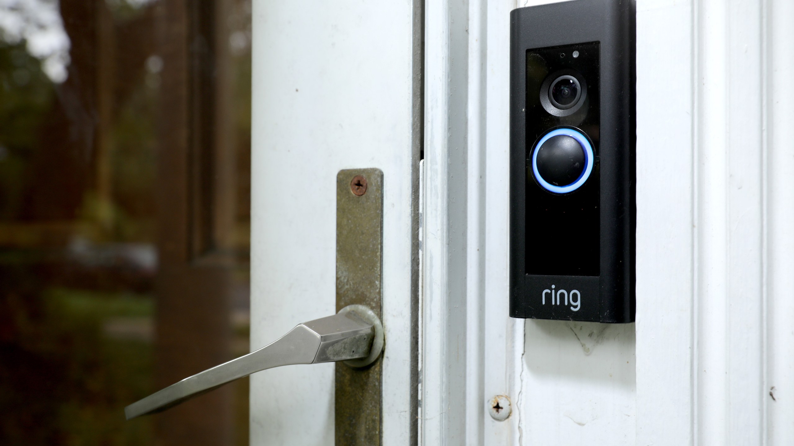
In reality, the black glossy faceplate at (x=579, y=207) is one inch wide.
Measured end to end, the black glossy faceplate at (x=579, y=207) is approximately three inches.
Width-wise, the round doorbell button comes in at one inch.
